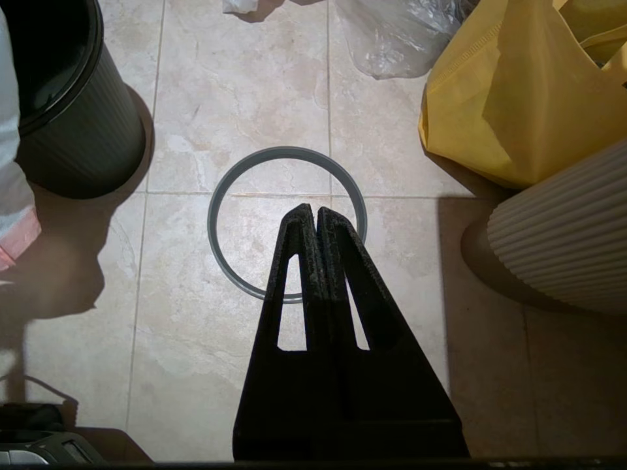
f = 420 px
1. Is the spot at (164,292) further back in the scene than the bin seen at (78,124)?
yes
2. Is the spot at (437,271) further back in the scene than the spot at (572,96)?
yes
3. Is the spot at (426,64) further back in the scene than the spot at (509,107)?
yes
4. Is the spot at (531,40) further back in the scene than the spot at (221,225)?
no
